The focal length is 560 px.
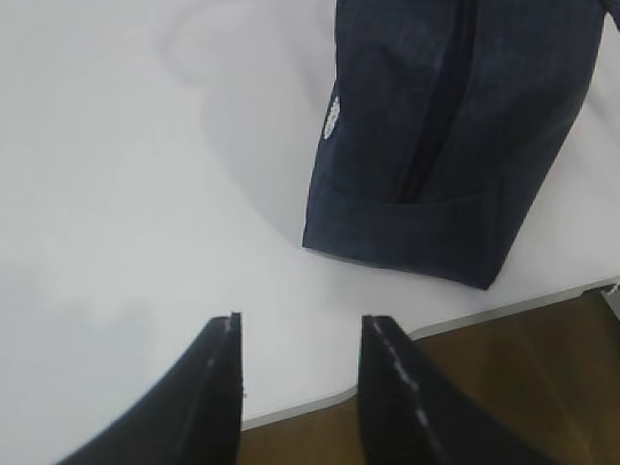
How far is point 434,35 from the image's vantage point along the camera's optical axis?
0.23 m

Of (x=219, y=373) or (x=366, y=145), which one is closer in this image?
(x=219, y=373)

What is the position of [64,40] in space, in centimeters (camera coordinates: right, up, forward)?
(-22.6, 17.6, 50.9)

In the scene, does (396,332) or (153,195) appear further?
(153,195)

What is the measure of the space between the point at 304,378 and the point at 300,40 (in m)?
0.31

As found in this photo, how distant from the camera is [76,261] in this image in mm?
383

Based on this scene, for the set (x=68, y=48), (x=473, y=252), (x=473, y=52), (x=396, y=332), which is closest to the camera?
(x=396, y=332)

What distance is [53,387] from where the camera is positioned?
33.6cm

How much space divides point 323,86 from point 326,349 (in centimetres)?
23.4

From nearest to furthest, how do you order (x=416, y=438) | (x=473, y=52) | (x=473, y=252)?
(x=416, y=438) → (x=473, y=52) → (x=473, y=252)

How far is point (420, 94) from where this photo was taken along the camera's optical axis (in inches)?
9.68

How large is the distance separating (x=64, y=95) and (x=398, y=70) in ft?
1.11

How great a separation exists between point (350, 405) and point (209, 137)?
0.759 ft

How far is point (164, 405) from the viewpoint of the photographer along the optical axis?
3.26 inches

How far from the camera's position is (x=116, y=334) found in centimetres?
35.4

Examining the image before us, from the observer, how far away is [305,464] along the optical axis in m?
0.33

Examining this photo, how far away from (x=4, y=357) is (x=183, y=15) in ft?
1.13

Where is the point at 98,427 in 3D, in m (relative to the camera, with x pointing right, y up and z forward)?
(-0.120, -0.110, 0.324)

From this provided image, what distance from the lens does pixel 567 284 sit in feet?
1.22

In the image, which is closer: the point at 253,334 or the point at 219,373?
the point at 219,373

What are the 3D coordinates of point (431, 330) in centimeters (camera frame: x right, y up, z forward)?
(7.5, -6.0, 35.7)

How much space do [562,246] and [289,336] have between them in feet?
0.63

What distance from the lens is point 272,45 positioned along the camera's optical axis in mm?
508
